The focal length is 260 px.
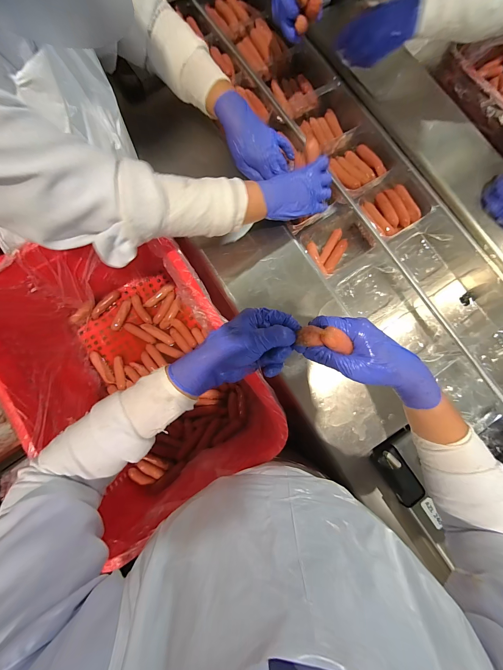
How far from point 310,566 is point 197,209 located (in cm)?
39.7

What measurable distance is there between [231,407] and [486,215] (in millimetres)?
666

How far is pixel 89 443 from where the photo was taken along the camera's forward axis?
0.285 meters

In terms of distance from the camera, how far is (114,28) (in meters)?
0.418

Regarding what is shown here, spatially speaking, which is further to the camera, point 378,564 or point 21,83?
point 21,83

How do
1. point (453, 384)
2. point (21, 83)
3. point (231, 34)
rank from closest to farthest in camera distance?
point (21, 83) → point (453, 384) → point (231, 34)

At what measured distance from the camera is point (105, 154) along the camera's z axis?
11.89 inches

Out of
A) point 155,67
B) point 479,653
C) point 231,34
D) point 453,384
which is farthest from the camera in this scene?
point 231,34

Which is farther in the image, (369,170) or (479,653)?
(369,170)

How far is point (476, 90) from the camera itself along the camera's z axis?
55.5cm

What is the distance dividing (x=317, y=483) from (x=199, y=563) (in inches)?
6.09

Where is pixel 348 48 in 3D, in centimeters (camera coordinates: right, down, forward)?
(19.2, -56.7, 52.3)

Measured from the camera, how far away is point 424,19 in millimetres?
475

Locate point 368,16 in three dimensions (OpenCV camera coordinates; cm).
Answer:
(22.0, -59.8, 49.6)

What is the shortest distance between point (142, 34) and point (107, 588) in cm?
70.7

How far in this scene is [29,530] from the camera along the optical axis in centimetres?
21.6

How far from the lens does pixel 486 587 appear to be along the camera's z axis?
22.7 cm

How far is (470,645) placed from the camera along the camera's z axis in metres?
0.173

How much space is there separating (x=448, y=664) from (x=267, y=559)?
120mm

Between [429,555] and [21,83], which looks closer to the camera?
[21,83]

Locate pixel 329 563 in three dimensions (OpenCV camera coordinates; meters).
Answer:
(0.057, 0.165, 0.191)

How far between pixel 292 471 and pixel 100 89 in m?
0.617

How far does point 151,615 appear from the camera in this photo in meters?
0.171
